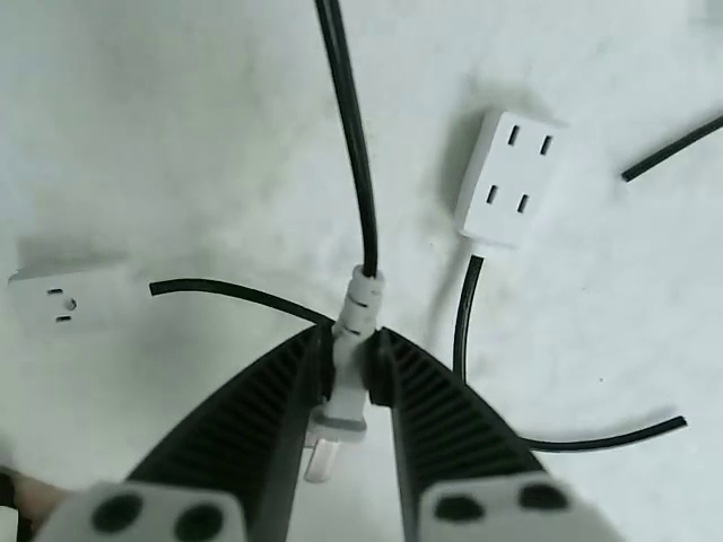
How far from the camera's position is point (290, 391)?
105 millimetres

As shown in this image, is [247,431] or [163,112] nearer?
[247,431]

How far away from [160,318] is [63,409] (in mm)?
70

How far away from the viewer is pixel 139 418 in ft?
0.813

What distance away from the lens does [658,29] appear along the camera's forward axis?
188 mm

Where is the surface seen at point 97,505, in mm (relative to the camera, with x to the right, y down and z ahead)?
(-36, 34, 73)

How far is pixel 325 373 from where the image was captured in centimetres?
12.9

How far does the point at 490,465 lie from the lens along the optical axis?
0.281 ft

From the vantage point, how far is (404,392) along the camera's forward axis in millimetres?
107

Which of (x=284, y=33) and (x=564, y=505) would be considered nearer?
(x=564, y=505)

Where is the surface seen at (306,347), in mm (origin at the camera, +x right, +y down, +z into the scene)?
(-11, 20, 122)

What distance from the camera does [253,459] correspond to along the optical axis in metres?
0.087

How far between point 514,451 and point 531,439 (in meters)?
0.170

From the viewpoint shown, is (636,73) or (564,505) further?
(636,73)

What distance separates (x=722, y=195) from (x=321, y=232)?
16.2 cm

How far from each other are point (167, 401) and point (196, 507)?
18.6 cm

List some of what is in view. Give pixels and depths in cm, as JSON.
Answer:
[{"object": "outlet socket", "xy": [508, 182], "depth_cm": 18.3}, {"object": "plug", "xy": [340, 395], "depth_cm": 13.1}]

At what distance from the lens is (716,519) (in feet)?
0.814
